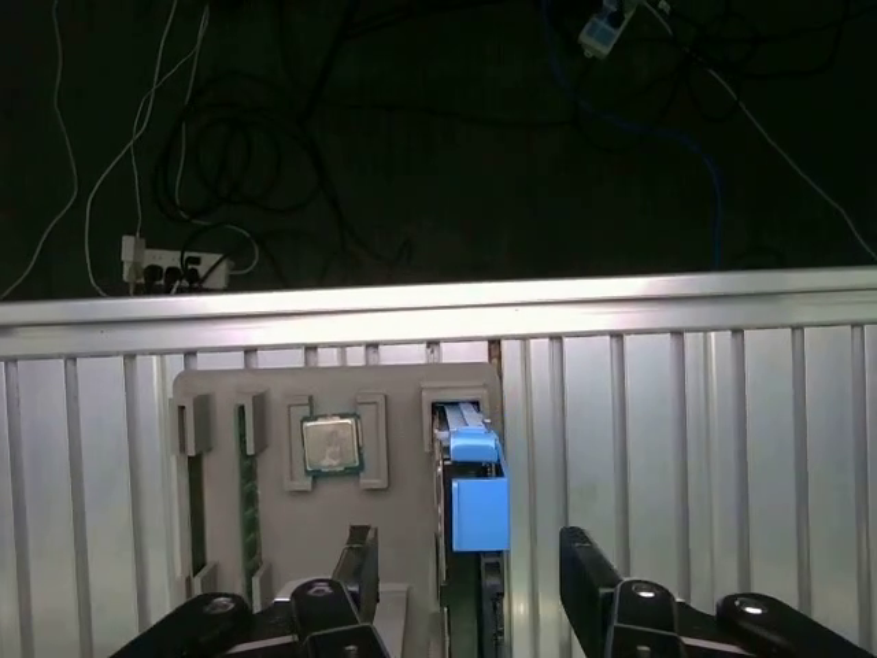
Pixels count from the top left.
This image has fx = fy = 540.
- Next: the disk or the memory stick, which is closer to the camera? Reply in plain English.
- Between the disk and the memory stick, the one that comes first in depth is the disk.
- open gripper how much for the processor chip? [inches] Reply in plain English.
- The physical width of the processor chip comes out to 1.4 in.
